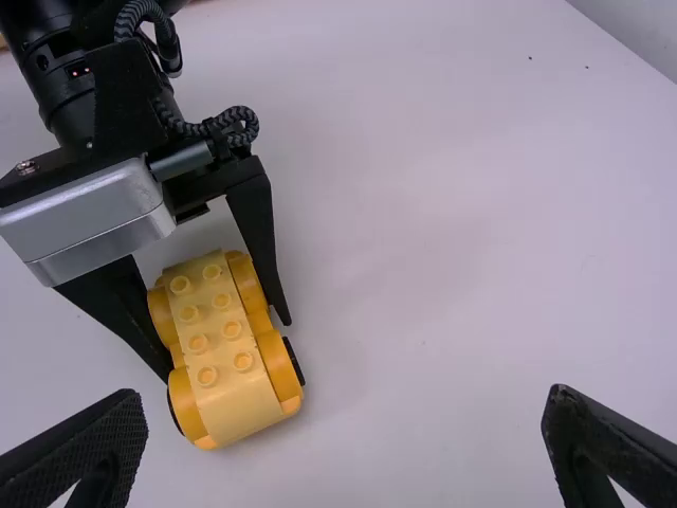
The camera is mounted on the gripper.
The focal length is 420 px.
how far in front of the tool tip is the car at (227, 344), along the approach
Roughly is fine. Around 3 inches to go.
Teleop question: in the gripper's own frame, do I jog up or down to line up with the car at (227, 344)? The gripper should go down.
